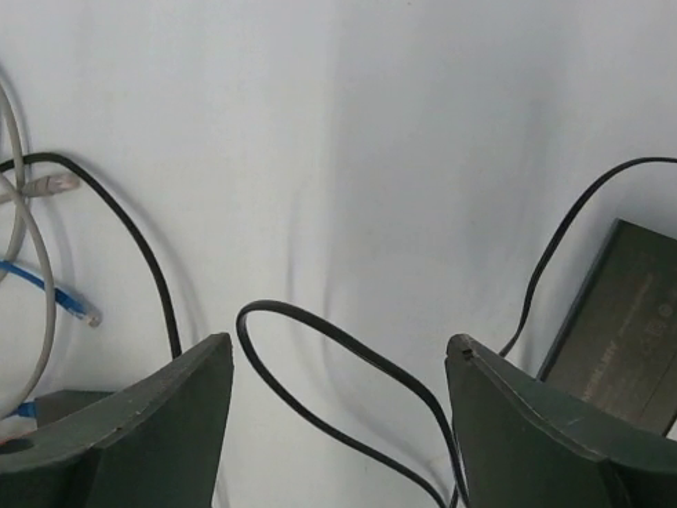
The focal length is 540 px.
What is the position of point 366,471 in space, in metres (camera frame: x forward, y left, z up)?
(0.323, -0.017, -0.133)

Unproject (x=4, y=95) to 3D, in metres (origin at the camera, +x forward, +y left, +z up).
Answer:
(0.430, 0.263, 0.124)

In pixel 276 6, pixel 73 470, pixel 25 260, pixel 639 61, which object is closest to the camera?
pixel 73 470

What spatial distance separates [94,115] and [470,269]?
0.959 ft

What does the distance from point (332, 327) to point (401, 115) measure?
0.13 m

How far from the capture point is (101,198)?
400 millimetres

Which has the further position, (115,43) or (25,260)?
(25,260)

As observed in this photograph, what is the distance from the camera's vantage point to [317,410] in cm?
33.5

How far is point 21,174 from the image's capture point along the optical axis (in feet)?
1.39

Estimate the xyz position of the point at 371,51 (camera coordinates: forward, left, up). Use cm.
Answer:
(31.4, -1.9, 11.5)

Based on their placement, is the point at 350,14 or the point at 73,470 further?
the point at 350,14

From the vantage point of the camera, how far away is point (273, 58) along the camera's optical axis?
339mm

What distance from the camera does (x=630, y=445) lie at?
0.07m

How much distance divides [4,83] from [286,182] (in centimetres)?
26.7

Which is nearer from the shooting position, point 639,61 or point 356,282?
point 639,61

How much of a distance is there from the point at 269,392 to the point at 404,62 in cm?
21.8

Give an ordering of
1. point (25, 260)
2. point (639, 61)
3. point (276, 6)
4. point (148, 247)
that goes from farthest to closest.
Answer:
point (25, 260) → point (148, 247) → point (276, 6) → point (639, 61)

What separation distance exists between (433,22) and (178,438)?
0.27 m

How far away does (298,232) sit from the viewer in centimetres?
33.6

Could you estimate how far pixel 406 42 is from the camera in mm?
306

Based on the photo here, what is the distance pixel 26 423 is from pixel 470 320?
37.9cm

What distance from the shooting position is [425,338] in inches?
12.06

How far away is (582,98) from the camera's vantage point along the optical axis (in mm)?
270
